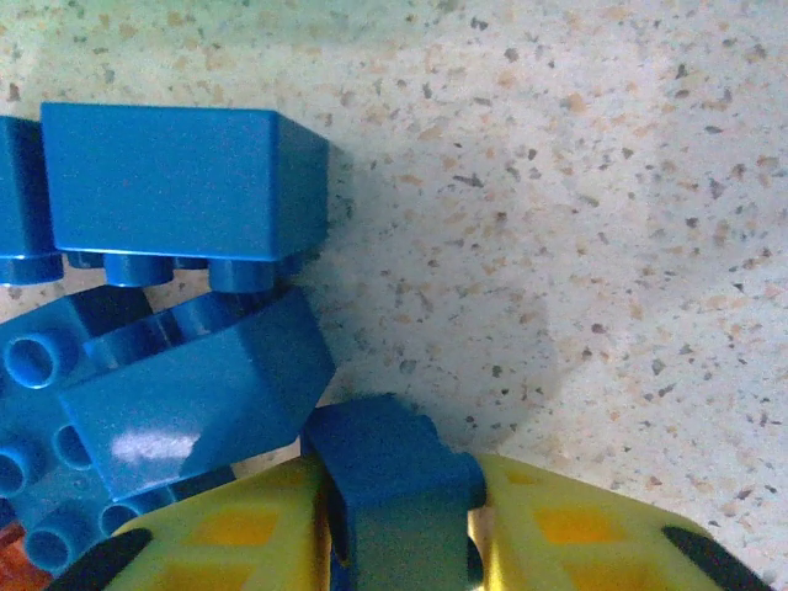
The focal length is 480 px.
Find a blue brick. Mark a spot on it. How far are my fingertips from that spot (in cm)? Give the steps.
Where the fingertips would meet: at (402, 479), depth ≈ 9.3 cm
Blue brick: at (160, 190), depth ≈ 6.2 cm
Ahead = object depth − fingertip depth = 6.2 − 9.3 = -3.1 cm
Right of the fingertips ≈ -3.2 cm
Down from the fingertips ≈ -4.9 cm
Total distance = √(ahead² + right² + down²) = √((-3.1)² + (-3.2)² + (-4.9)²) = 6.6 cm
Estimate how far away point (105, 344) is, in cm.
7.2
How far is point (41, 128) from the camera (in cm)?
6.6
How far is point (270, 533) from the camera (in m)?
0.065
